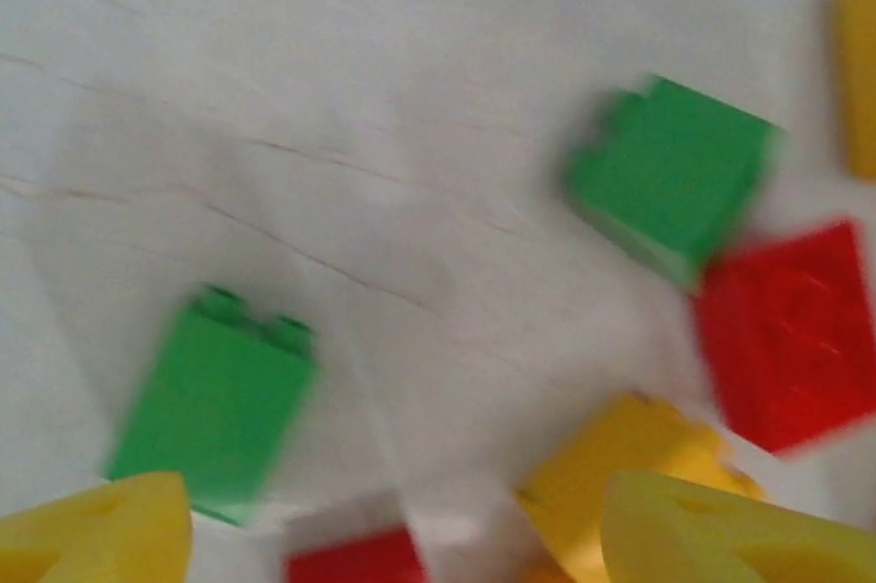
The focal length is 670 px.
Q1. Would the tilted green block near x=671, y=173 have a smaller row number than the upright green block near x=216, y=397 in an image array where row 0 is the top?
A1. yes

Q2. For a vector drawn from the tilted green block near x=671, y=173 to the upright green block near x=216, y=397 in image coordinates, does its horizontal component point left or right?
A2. left

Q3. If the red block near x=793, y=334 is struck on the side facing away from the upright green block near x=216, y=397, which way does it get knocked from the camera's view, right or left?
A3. left

